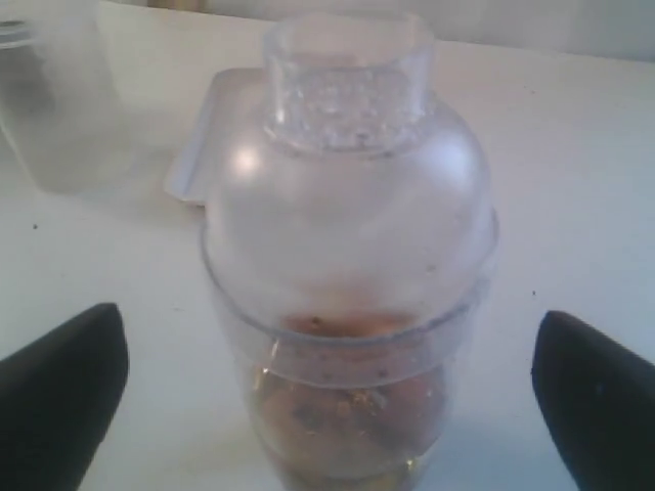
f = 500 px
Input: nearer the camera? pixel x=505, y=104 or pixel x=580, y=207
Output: pixel x=580, y=207
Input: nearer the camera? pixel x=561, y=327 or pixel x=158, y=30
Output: pixel x=561, y=327
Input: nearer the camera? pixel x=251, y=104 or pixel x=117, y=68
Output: pixel x=251, y=104
